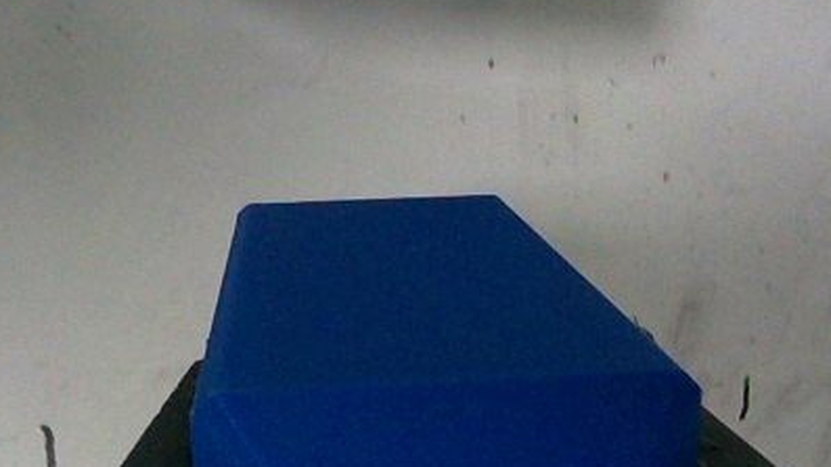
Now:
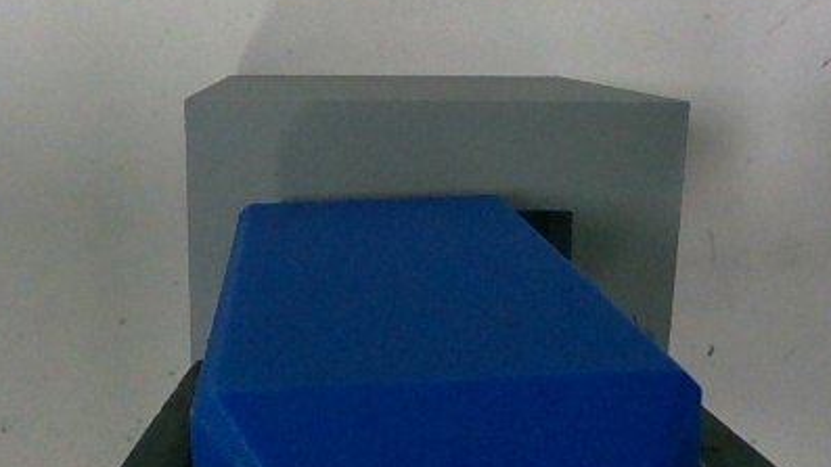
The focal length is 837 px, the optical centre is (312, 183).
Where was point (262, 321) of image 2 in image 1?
on the gripper
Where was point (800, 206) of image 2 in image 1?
out of view
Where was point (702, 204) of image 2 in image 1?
out of view
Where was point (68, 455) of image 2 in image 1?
out of view
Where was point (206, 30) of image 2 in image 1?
out of view
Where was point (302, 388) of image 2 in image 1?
on the gripper
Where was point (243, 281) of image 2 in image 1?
on the gripper
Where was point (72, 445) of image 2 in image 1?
out of view
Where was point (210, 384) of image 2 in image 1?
on the gripper
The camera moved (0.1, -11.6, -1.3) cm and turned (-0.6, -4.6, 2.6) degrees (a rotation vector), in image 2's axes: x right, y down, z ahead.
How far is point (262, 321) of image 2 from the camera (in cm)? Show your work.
In image 1: it moves with the camera, so can't triangulate
Estimated depth ≈ 8.9 cm
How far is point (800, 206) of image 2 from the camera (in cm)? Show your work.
In image 1: out of view, so can't triangulate
Estimated depth ≈ 22.8 cm
